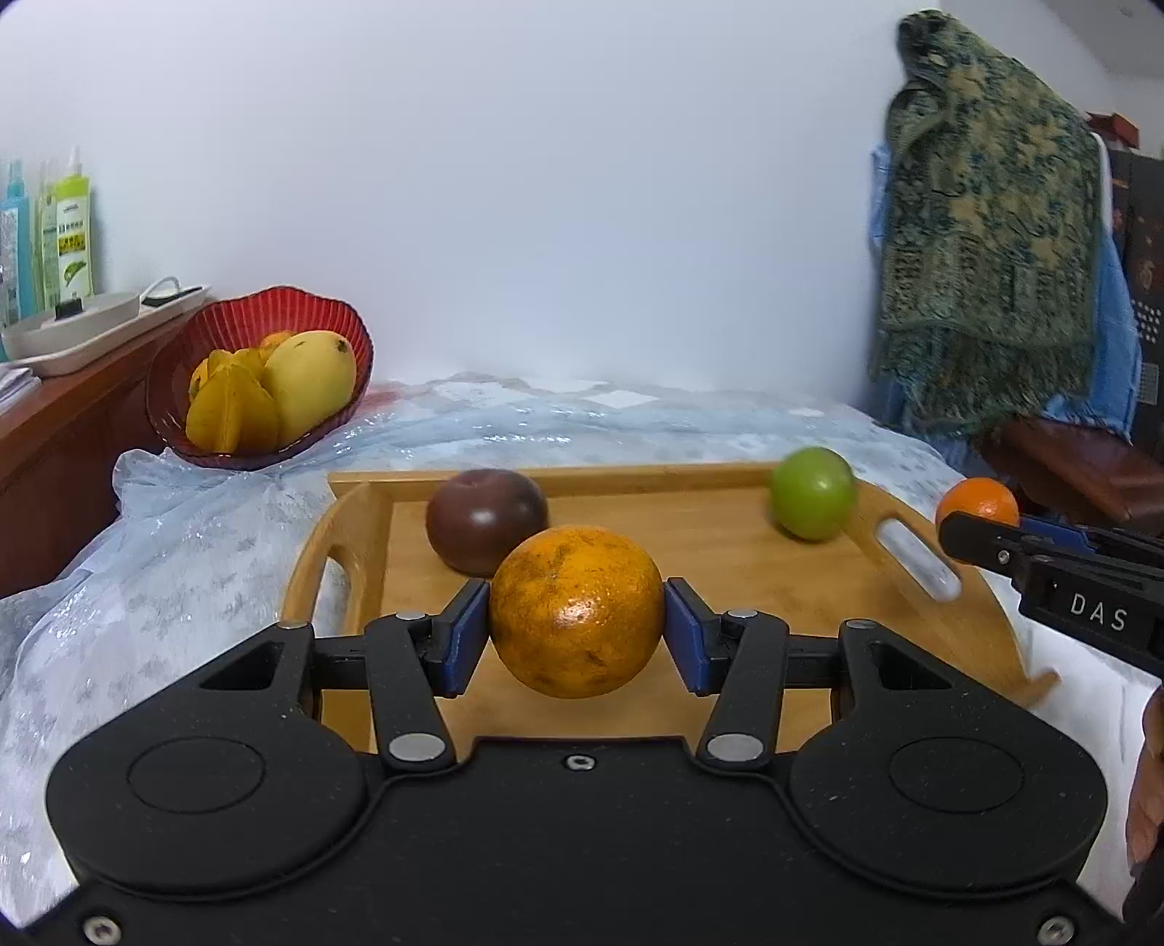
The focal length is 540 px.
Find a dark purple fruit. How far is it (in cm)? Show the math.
Location: (482, 514)
Endpoints: (439, 555), (526, 477)
Apparent span = √((526 - 439)² + (555 - 477)²) = 117 px
Physical span ≈ 6.1 cm
Depth = focal length × physical span / apparent span = 540 × 6.1 / 117 = 28.2 cm
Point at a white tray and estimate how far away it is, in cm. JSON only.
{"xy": [147, 316], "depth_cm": 39.1}
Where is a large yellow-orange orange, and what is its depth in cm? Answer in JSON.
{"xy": [575, 599], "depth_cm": 13.1}
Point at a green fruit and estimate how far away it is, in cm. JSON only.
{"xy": [814, 484], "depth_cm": 30.9}
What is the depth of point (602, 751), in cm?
6.1
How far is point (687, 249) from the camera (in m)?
0.655
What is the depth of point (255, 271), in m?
0.564
